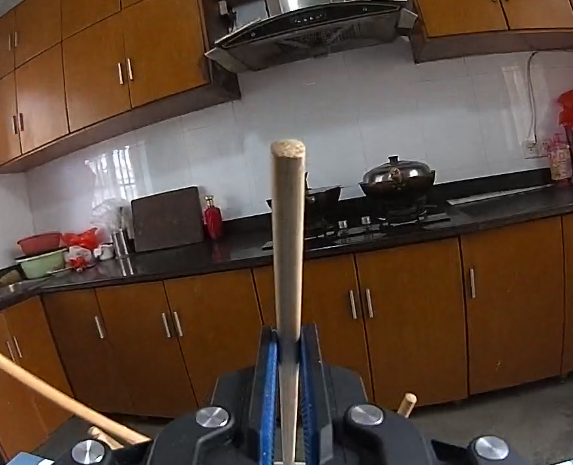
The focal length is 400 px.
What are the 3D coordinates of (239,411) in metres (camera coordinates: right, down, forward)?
(-0.011, 0.040, 0.084)

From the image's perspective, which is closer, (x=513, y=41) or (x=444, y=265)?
(x=444, y=265)

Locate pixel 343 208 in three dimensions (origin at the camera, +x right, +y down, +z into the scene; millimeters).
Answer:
(255, -108, 1792)

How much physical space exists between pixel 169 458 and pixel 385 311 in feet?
4.65

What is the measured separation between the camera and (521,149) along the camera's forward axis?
1.72 metres

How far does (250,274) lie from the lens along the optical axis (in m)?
1.49

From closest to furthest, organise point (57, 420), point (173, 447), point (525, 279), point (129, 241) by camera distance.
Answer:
point (173, 447), point (525, 279), point (57, 420), point (129, 241)

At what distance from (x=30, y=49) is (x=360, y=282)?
215.1cm

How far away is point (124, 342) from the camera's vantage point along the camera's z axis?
1663 millimetres

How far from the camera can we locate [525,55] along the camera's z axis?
1.64 metres

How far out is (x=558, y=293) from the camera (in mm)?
1258

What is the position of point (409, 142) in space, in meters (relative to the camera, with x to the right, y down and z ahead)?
(0.588, -0.432, 1.838)

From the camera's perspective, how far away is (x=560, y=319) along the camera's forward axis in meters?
1.27

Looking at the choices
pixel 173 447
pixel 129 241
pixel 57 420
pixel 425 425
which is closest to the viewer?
pixel 173 447

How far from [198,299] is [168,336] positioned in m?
0.23

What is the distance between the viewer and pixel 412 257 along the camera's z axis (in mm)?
1359

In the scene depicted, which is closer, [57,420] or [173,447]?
[173,447]

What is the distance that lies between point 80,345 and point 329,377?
1995mm

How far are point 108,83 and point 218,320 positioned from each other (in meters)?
1.23

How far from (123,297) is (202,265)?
41.3 cm

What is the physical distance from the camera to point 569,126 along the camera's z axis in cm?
155.1

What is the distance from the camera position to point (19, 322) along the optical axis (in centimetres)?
157.3
